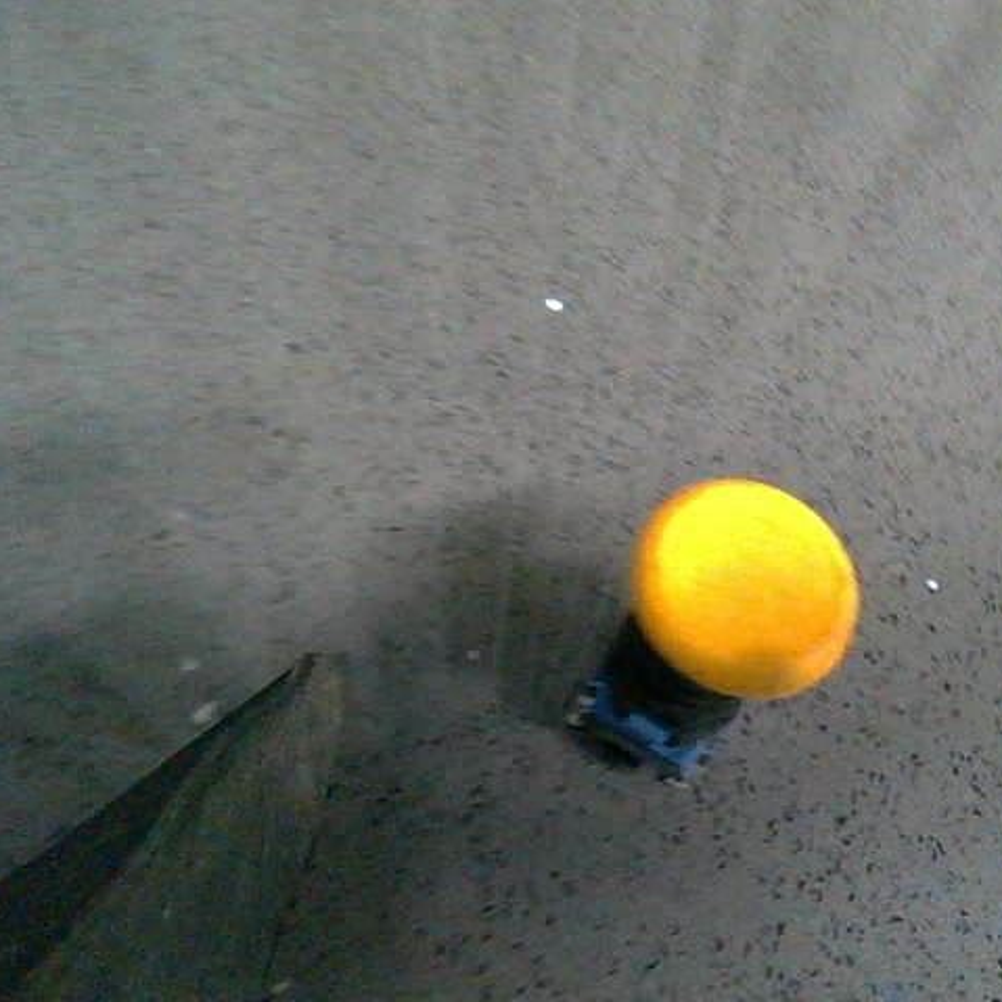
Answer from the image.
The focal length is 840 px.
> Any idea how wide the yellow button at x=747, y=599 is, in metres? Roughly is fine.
About 0.04 m.
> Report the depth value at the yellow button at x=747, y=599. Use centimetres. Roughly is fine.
About 13 cm from the camera.
